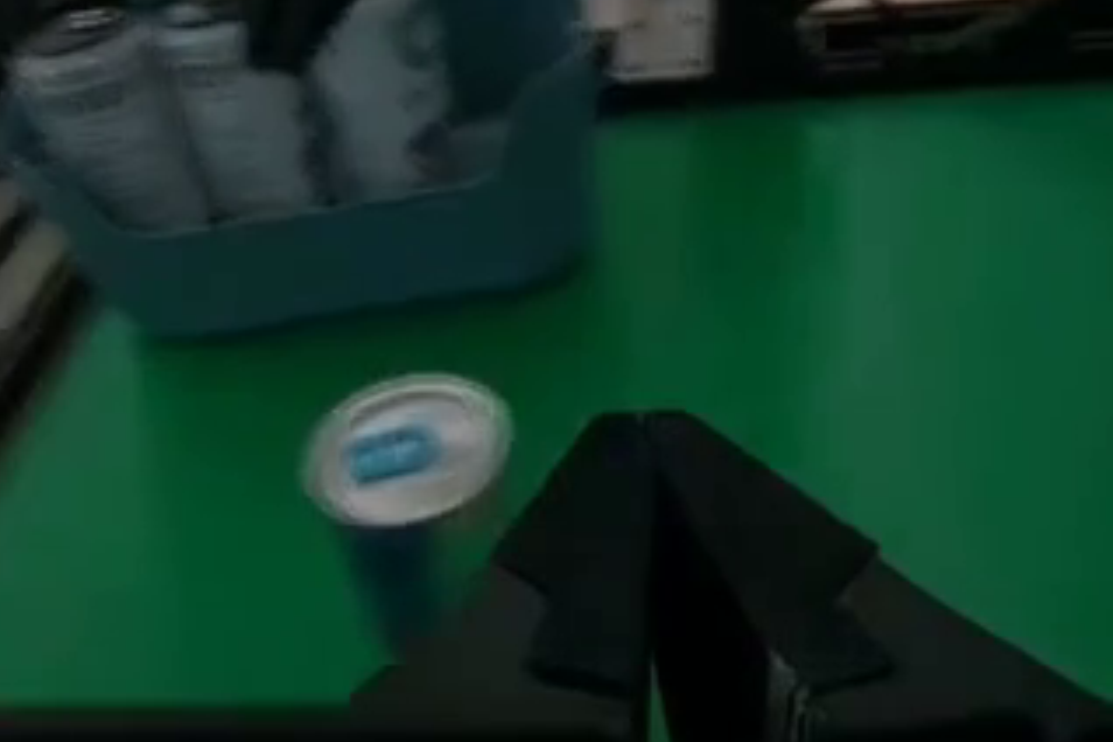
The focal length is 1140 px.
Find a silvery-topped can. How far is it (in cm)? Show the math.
Location: (92, 96)
Edges: (63, 9), (142, 230)
Size in the image = sqrt((142 - 63)^2 + (230 - 9)^2) = 235 px
Real size: about 10.1 cm
Depth = focal length * real size / size in the image = 1140 * 10.1 / 235 = 49.0 cm
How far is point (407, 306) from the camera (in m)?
0.549
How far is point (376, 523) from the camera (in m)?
0.276
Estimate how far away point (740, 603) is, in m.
0.070
